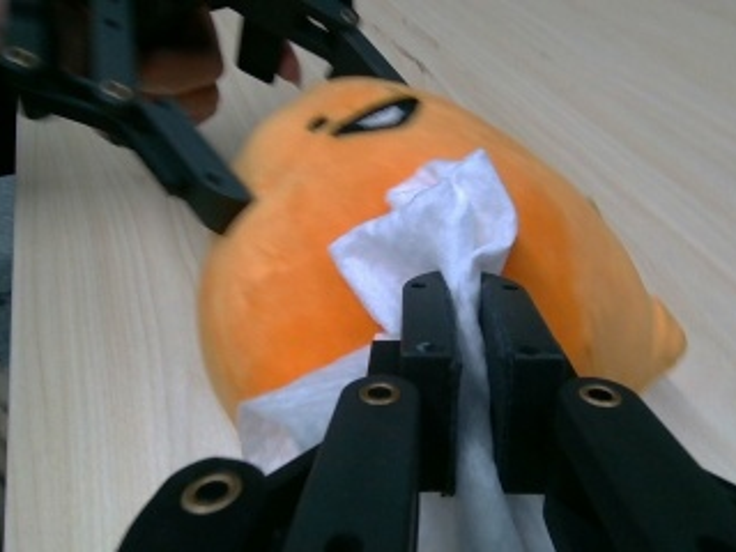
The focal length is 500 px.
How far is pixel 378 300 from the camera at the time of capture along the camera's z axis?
0.103 metres

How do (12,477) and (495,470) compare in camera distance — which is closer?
(495,470)

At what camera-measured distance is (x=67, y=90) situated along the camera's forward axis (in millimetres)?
139

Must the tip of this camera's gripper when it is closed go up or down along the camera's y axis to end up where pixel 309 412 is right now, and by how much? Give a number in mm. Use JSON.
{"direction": "down", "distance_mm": 18}

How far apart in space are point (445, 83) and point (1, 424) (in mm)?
342

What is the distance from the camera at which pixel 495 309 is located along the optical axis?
0.278ft

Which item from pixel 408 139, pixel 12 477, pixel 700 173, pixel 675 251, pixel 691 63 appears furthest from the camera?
pixel 691 63

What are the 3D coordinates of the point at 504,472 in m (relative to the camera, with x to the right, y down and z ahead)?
(0.021, 0.030, 0.075)

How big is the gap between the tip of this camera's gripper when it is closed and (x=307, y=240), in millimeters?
35

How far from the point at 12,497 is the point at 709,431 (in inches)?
9.51

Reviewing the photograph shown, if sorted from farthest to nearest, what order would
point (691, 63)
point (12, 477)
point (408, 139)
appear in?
point (691, 63), point (12, 477), point (408, 139)

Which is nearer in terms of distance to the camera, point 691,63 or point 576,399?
point 576,399

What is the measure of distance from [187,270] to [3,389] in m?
0.188

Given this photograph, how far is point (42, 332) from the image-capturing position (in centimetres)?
23.0

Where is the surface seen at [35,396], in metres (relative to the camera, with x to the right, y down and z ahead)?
(-0.131, 0.048, 0.208)

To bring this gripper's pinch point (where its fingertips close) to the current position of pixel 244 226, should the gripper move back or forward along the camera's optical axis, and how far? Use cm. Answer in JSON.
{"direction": "forward", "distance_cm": 2.6}

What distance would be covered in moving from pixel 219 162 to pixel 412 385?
0.329 feet

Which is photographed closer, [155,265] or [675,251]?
[675,251]

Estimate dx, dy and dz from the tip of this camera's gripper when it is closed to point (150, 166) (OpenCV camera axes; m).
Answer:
(-0.080, -0.038, 0.037)

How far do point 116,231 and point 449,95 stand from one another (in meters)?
0.211

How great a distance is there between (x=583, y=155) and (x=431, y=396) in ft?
0.772

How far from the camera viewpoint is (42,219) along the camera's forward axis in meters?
0.281

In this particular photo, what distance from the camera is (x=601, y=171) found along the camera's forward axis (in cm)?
25.5

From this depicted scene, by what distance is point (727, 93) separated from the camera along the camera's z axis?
28.8 cm

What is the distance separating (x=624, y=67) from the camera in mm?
319

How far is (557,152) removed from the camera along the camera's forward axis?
0.884 feet

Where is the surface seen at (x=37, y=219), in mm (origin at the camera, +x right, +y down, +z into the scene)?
(-176, -30, 282)
